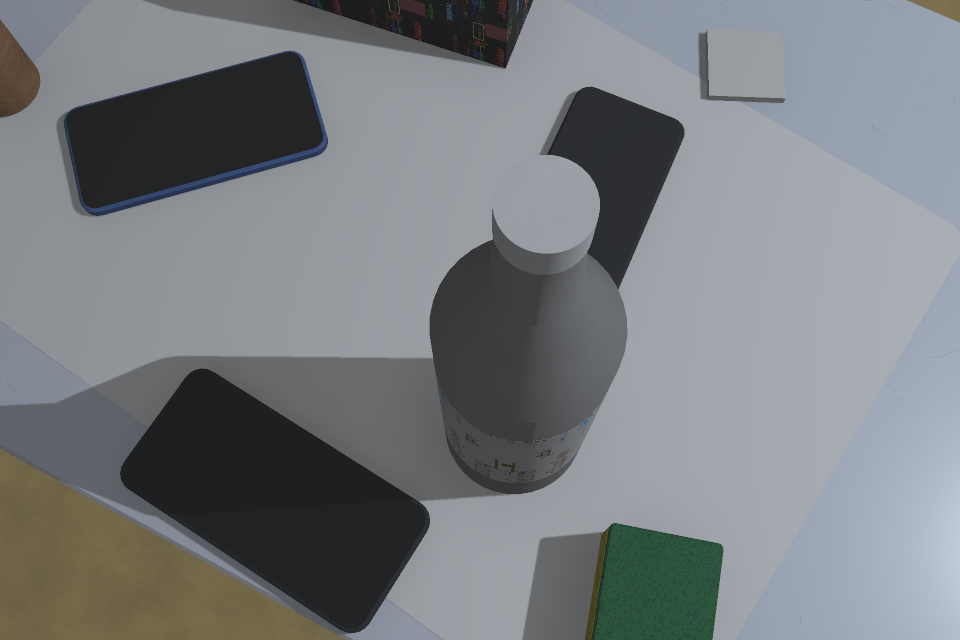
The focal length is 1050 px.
distance from camera to the tile near (745, 66)?

The depth of the tile near (745, 66) is 64 centimeters.

distance from camera to the bottle near (527, 331)?

The depth of the bottle near (527, 331) is 35 centimeters.

distance from camera to the phone near (194, 132)?

The depth of the phone near (194, 132) is 62 centimeters.

distance from camera to the spot at (135, 93)?

The depth of the spot at (135, 93) is 63 centimeters.

distance from camera to the spot at (424, 327)?

The depth of the spot at (424, 327) is 60 centimeters.

distance from camera to the spot at (562, 440)?

The depth of the spot at (562, 440) is 44 centimeters.

Estimate the distance that separates the phone near (194, 132) and the tile near (745, 66).

The real-world distance between the phone near (194, 132) and the tile near (745, 66) is approximately 34 centimeters.

